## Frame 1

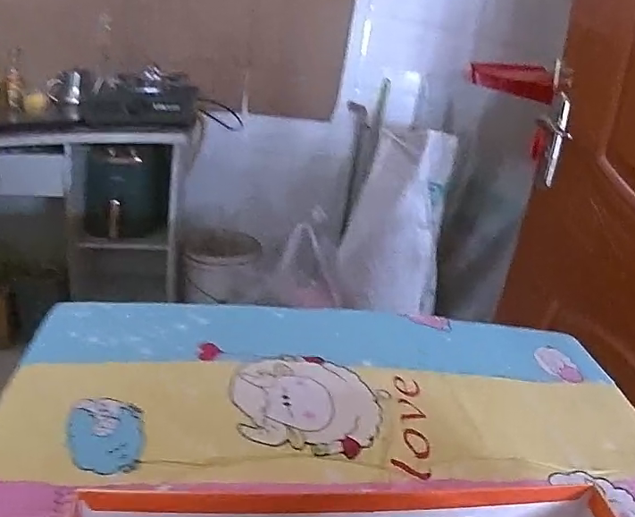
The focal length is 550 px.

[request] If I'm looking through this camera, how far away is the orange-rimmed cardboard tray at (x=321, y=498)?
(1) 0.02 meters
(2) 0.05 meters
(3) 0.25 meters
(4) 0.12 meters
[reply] 3
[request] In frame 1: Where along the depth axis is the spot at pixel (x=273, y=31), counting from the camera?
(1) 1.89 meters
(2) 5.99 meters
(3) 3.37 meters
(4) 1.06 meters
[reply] 1
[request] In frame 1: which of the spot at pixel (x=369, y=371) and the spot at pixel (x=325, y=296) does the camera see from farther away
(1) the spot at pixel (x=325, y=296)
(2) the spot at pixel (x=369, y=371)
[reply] 1
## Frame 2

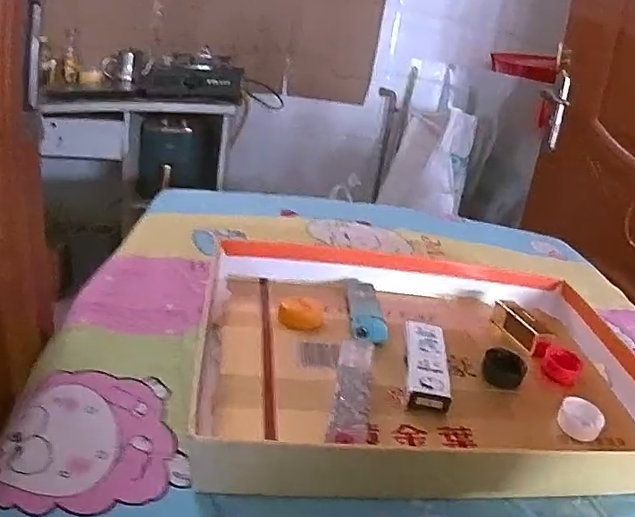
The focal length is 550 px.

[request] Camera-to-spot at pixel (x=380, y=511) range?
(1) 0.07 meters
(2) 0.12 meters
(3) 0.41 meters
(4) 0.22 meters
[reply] 4
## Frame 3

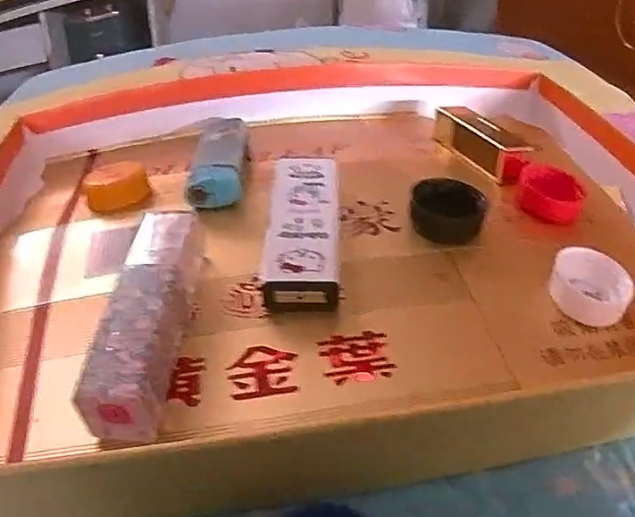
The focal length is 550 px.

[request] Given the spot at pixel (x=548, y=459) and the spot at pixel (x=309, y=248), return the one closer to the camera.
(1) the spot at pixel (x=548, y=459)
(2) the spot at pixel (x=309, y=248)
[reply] 1
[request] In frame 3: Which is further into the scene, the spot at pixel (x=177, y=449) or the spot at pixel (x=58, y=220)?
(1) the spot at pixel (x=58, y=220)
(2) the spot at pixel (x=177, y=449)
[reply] 1
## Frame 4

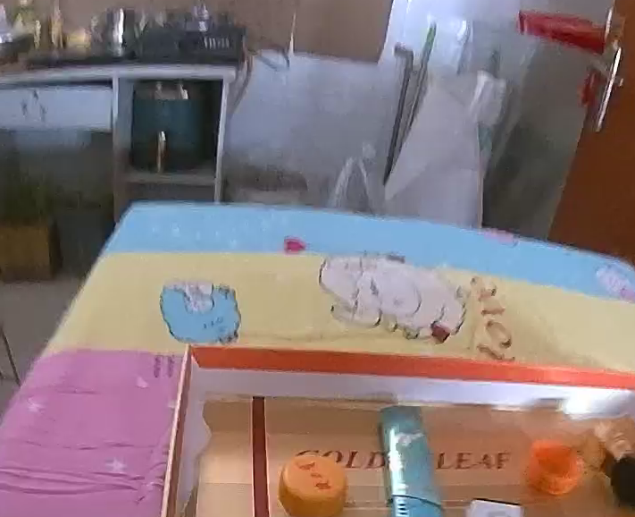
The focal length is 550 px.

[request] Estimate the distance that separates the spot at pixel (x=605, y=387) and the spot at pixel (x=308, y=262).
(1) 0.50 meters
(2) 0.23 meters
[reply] 2
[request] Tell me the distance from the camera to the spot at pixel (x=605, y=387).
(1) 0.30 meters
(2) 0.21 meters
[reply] 1
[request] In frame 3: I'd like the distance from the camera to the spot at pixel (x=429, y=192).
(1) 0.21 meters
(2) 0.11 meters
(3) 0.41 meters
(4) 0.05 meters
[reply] 1
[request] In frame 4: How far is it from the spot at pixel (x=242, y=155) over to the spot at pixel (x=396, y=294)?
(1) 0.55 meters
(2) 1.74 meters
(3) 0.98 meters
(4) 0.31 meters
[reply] 2
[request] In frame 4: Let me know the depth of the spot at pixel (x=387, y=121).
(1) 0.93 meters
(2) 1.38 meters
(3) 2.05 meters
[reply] 3
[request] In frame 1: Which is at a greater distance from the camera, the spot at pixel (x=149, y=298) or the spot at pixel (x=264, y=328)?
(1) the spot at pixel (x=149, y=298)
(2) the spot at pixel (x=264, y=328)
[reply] 1
